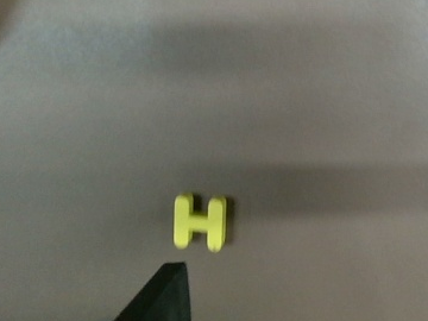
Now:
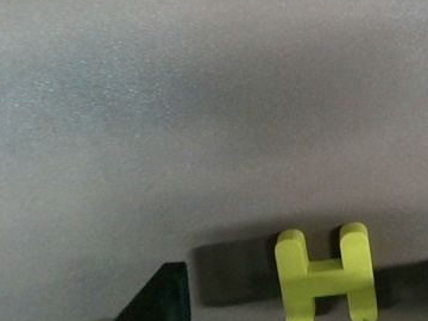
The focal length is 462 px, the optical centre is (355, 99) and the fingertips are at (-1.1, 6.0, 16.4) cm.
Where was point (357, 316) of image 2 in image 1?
[210, 244]
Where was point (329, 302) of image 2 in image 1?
[199, 235]
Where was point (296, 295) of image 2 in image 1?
[181, 228]
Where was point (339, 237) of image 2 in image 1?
[209, 202]
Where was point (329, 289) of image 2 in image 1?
[199, 227]
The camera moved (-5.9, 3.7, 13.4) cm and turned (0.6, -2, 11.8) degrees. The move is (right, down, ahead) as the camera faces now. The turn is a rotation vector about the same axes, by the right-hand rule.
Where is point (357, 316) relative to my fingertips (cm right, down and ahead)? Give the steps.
In image 1: (210, 244)
Lens distortion: small
With the camera's turn undone = (210, 244) rotated by (-0.6, 2, -11.8) degrees = (260, 273)
Parallax in x = 260 - 357 = -97 px
Pixels from centre = 260 - 355 = -95 px
Depth = (focal length × move right - pixels from centre × move ahead) / parallax = (462 × (-5.9) - (-95) × 13.4) / (-97) = (-2725.8 - (-1273)) / (-97) = -1452.8 / (-97) = 15.0 cm
Right of the camera = (x - centre x) × depth / focal length = (357 - 355) × 15.0 / 462 = 0.1 cm
Down from the camera = (y - centre y) × depth / focal length = (316 - 99) × 15.0 / 462 = 7.0 cm
From the fingertips = (right, down, depth) - fingertips = (0.1, 7.0, 15.0) - (-1.1, 6.0, 16.4) = (1.2, 1.0, -1.4) cm
If I closed now, would that point be between the fingertips? maybe
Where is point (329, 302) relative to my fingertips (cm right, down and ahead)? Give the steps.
In image 1: (199, 235)
Lens distortion: small
With the camera's turn undone = (199, 235) rotated by (-0.6, 2, -11.8) degrees = (247, 266)
Parallax in x = 247 - 329 = -82 px
Pixels from centre = 247 - 355 = -108 px
Depth = (focal length × move right - pixels from centre × move ahead) / parallax = (462 × (-5.9) - (-108) × 13.4) / (-82) = (-2725.8 - (-1447.2)) / (-82) = -1278.6 / (-82) = 15.6 cm
Right of the camera = (x - centre x) × depth / focal length = (329 - 355) × 15.6 / 462 = -0.9 cm
Down from the camera = (y - centre y) × depth / focal length = (302 - 99) × 15.6 / 462 = 6.9 cm
From the fingertips = (right, down, depth) - fingertips = (-0.9, 6.9, 15.6) - (-1.1, 6.0, 16.4) = (0.2, 0.9, -0.8) cm
If I closed now, would that point be between the fingertips? yes
